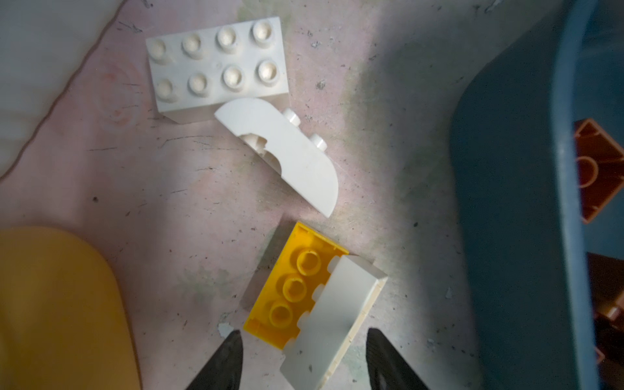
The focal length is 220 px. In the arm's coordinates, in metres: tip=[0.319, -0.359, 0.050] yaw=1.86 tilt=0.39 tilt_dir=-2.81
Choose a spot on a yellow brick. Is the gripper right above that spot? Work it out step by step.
Yellow brick: pixel (300, 270)
Going straight down, the gripper lands at: (303, 314)
Offset right in the picture ≈ -0.002 m
Offset up in the picture ≈ 0.019 m
Picture right, in the arm's axes = (cos(yaw), sin(yaw)) = (cos(1.86), sin(1.86)) = (-0.285, 0.958)
Picture up, in the arm's axes = (-sin(yaw), cos(yaw)) = (-0.958, -0.285)
Move = offset right × picture right + offset up × picture up = -0.002 × (-0.285, 0.958) + 0.019 × (-0.958, -0.285) = (-0.018, -0.007) m
New position = tip + move = (0.319, -0.359) + (-0.018, -0.007) = (0.301, -0.366) m
Distance to move = √((-0.018)² + (-0.007)²) = 0.019 m
Lined up (within 0.02 m)? 0.019 < 0.02, so yes
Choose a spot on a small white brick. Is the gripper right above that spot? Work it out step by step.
Small white brick: pixel (211, 67)
Going straight down, the gripper lands at: (303, 314)
Offset right in the picture ≈ -0.043 m
Offset up in the picture ≈ 0.113 m
Picture right, in the arm's axes = (cos(yaw), sin(yaw)) = (cos(1.86), sin(1.86)) = (-0.285, 0.958)
Picture up, in the arm's axes = (-sin(yaw), cos(yaw)) = (-0.958, -0.285)
Move = offset right × picture right + offset up × picture up = -0.043 × (-0.285, 0.958) + 0.113 × (-0.958, -0.285) = (-0.096, -0.073) m
New position = tip + move = (0.319, -0.359) + (-0.096, -0.073) = (0.223, -0.432) m
Distance to move = √((-0.096)² + (-0.073)²) = 0.121 m
Lined up (within 0.02 m)? 0.121 ≥ 0.02, so no
